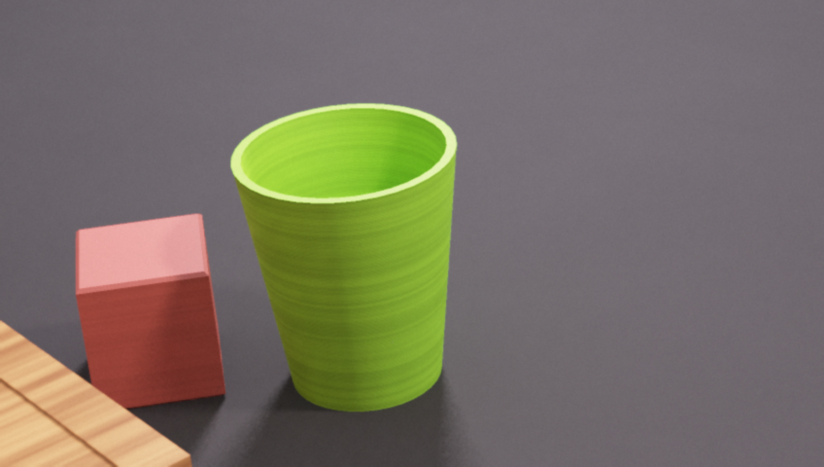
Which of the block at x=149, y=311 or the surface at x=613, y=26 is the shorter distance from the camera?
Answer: the block at x=149, y=311
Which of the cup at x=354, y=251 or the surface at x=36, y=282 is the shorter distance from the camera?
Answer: the cup at x=354, y=251
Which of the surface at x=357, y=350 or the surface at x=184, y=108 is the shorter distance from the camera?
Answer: the surface at x=357, y=350
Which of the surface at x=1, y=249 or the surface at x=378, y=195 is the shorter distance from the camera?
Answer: the surface at x=378, y=195
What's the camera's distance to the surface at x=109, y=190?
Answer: Roughly 83.6 cm.
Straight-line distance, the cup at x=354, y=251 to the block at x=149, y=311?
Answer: About 7.7 cm.
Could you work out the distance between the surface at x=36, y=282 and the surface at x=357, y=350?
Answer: Close to 16.7 cm.
